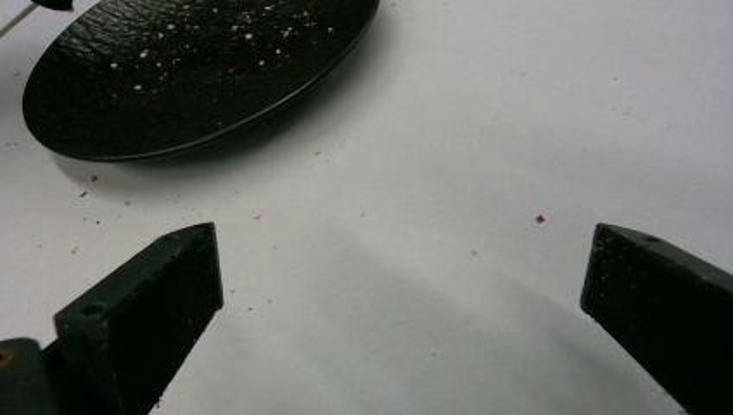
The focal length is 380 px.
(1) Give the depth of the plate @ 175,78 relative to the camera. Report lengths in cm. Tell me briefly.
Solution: It's 21.1 cm away.
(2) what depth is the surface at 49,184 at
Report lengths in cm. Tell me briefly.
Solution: It's roughly 19.4 cm from the lens.
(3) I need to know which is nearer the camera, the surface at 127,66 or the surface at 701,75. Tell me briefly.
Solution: The surface at 701,75 is closer.
